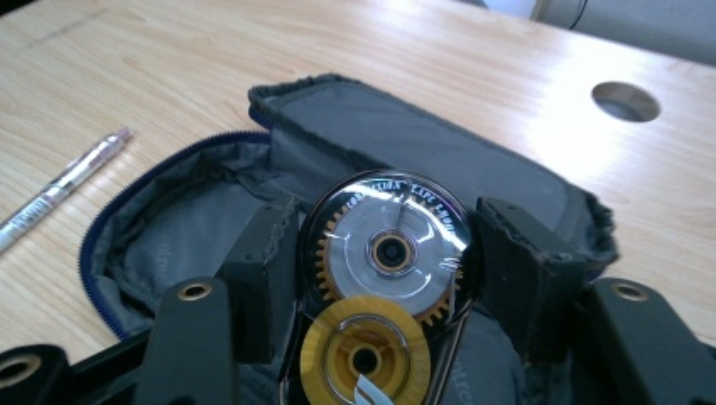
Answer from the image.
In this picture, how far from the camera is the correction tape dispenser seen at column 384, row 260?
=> about 3.5 inches
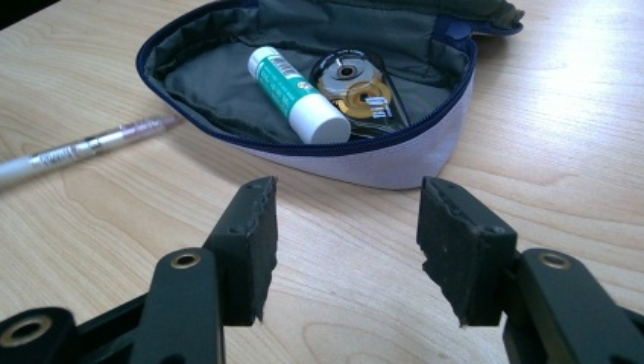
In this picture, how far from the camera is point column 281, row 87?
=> about 7.7 inches
